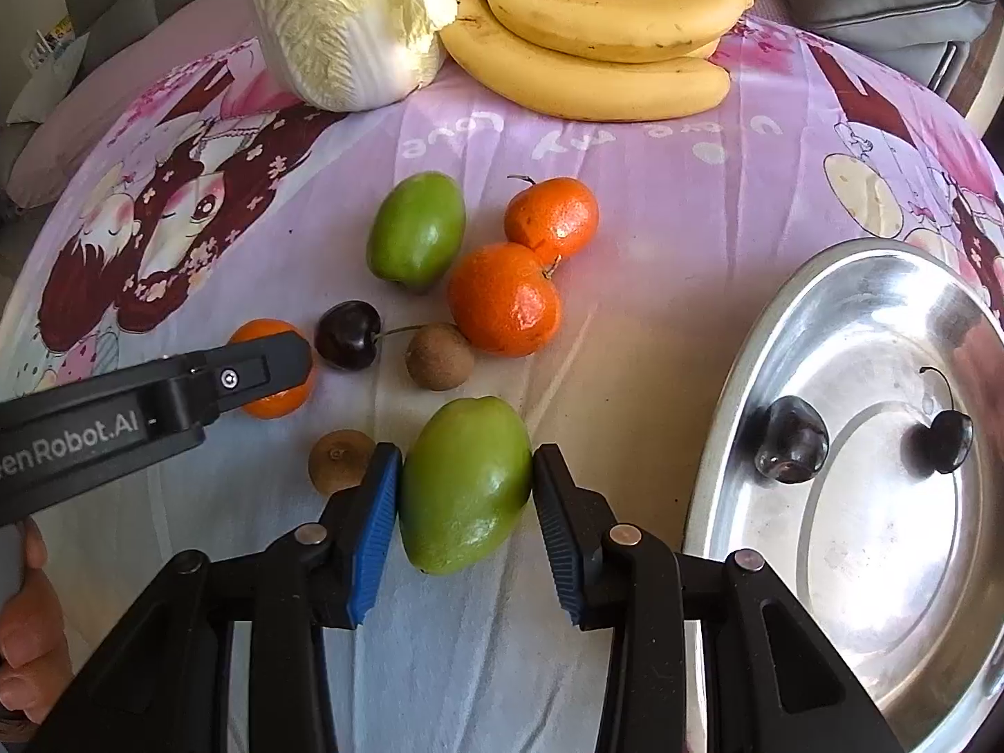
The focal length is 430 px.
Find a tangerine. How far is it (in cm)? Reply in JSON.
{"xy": [506, 302], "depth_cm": 13.4}
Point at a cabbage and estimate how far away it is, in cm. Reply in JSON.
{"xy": [352, 43], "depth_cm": 16.7}
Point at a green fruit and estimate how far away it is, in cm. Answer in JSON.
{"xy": [467, 467], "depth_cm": 10.7}
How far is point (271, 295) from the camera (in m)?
0.188
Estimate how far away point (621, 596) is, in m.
0.066
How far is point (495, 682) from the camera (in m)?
0.108
